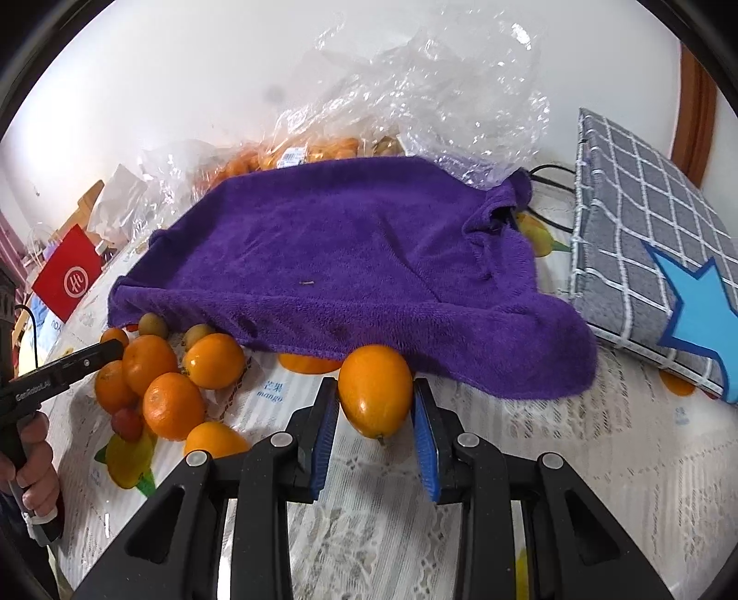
The towel @ <350, 268>: more than 10 centimetres from the lens or not?
Options: Yes | No
Yes
Need the farther of the spot at <456, 540> and the spot at <389, 283> from the camera.
Options: the spot at <389, 283> | the spot at <456, 540>
the spot at <389, 283>
Can you tell how far the spot at <145, 426> is from the camera?
Options: 41.0 centimetres | 13.3 centimetres | 23.3 centimetres
13.3 centimetres
What is the depth value of the spot at <204, 339>?
Options: 6.6 centimetres | 30.4 centimetres | 14.1 centimetres | 65.3 centimetres
14.1 centimetres
camera to the spot at <459, 303> distance pls
Options: 15.9 centimetres | 28.9 centimetres | 8.7 centimetres
15.9 centimetres
Can you tell how far the spot at <188, 347> is from the camera?
Options: 3.9 centimetres | 7.7 centimetres | 15.2 centimetres | 2.0 centimetres
15.2 centimetres
